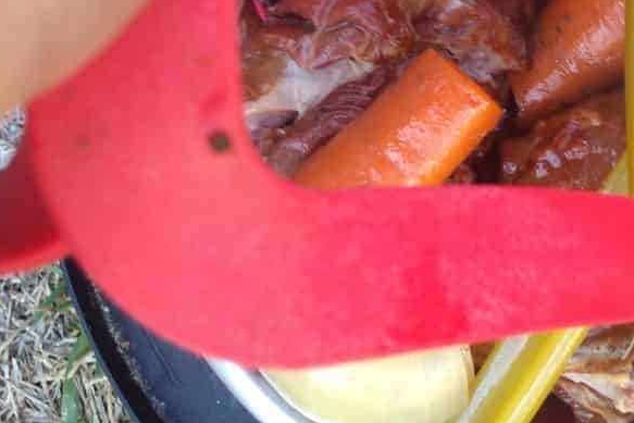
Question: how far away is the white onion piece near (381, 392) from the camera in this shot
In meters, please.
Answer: 0.391 meters

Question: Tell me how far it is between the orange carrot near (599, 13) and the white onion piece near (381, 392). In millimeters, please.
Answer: 118 millimeters

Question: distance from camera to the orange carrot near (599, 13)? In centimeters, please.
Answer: 41.4 centimeters

